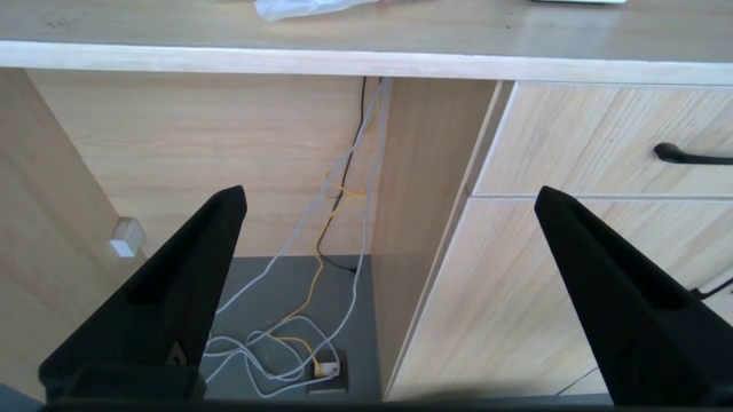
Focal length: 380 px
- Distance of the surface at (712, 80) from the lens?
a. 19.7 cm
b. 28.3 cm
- b. 28.3 cm
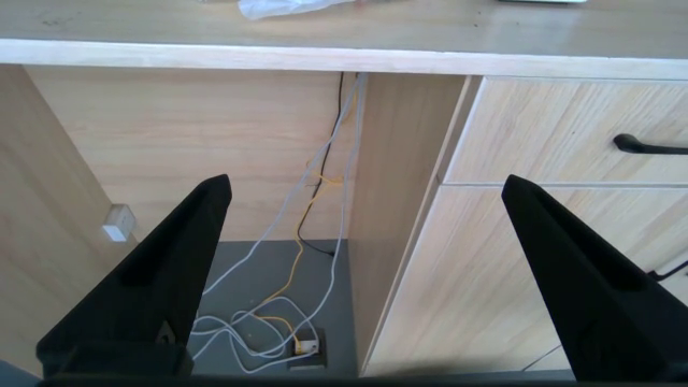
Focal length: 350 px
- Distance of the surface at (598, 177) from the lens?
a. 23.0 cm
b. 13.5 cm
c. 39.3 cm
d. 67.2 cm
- c. 39.3 cm
